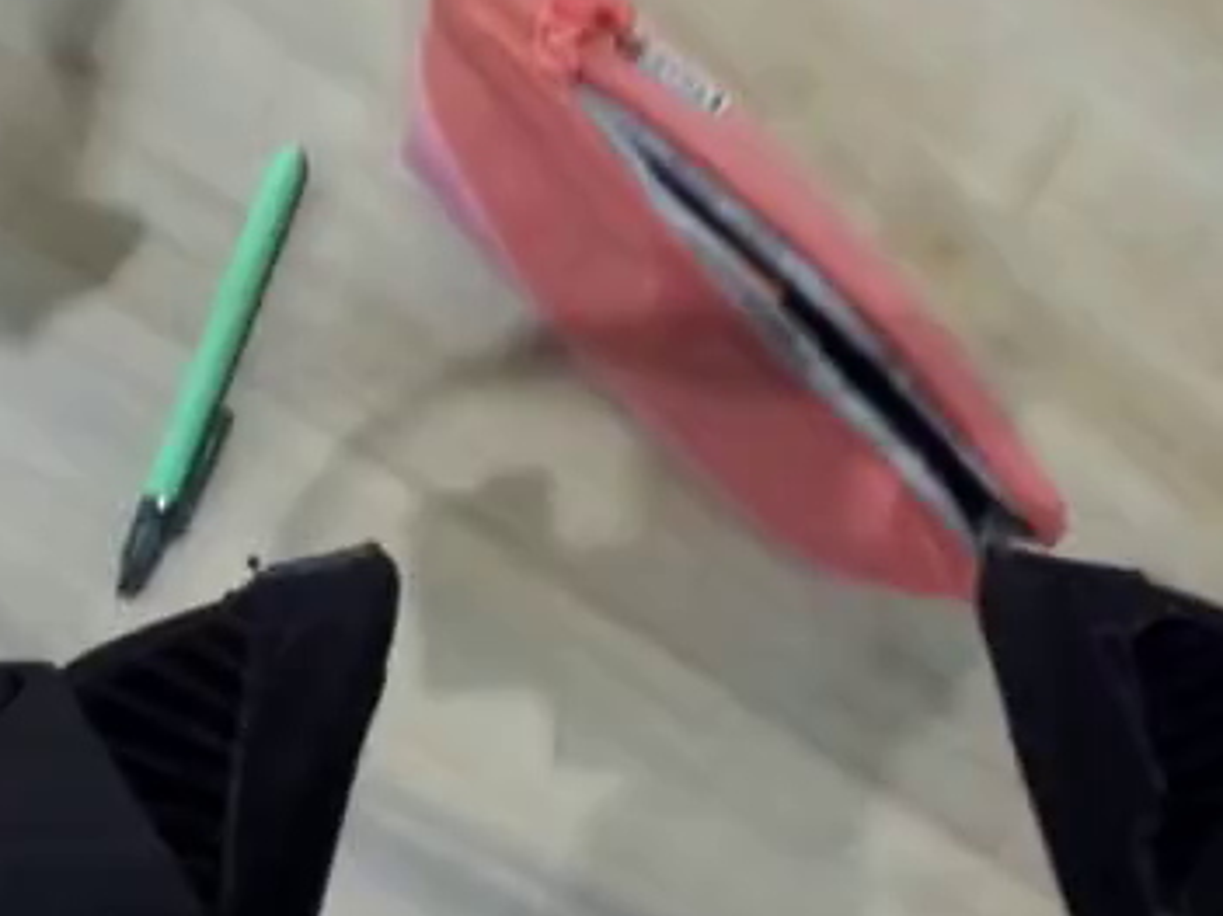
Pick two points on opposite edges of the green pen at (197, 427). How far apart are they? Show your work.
True size ≈ 14.1 cm
Endpoints: (139, 590), (298, 148)
Size in the image = √((298 - 139)² + (590 - 148)²) = 470 px
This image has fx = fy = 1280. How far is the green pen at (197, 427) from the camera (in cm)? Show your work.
Distance = focal length × true size / size in the image = 1280 × 14.1 / 470 = 38.4 cm
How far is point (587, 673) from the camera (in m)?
0.414
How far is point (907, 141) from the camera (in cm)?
40.8
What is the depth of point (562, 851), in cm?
42.1
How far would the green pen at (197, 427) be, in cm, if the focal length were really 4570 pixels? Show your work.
Distance = focal length × true size / size in the image = 4570 × 14.1 / 470 = 137.1 cm
